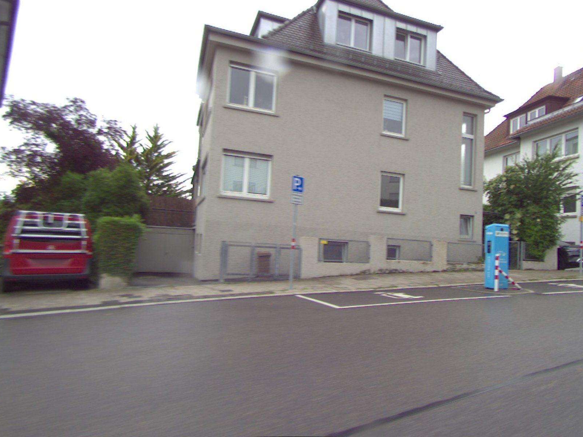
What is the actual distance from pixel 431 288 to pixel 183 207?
14077 millimetres

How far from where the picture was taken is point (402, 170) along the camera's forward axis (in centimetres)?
1478

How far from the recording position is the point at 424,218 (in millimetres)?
15023

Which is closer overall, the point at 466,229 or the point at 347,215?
the point at 347,215

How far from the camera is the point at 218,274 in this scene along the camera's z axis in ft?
35.5

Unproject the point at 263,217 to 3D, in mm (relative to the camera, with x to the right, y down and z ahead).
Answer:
(-998, -33, 12763)

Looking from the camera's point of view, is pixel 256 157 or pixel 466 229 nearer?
pixel 256 157

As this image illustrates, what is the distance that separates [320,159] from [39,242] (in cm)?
904

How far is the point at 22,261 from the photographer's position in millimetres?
8396

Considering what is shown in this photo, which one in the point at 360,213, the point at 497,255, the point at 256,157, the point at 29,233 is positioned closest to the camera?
the point at 29,233

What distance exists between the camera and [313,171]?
530 inches

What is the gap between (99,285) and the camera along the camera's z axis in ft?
30.2

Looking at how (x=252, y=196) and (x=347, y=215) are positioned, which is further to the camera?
(x=347, y=215)

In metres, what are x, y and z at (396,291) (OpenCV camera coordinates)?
(2.69, 1.80, 9.14)

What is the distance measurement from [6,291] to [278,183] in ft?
26.9

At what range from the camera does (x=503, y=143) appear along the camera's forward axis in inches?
960

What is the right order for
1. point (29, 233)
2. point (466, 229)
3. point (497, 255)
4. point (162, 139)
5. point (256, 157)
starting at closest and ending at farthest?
point (29, 233)
point (497, 255)
point (256, 157)
point (466, 229)
point (162, 139)

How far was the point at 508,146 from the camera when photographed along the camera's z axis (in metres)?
24.5

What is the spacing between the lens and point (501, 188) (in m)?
17.3

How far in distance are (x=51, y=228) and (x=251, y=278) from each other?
18.0 ft

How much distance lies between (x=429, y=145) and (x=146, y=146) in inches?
807

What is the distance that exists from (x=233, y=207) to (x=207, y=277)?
2.46 metres

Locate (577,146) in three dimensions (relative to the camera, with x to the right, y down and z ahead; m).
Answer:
(14.81, -3.58, 18.36)
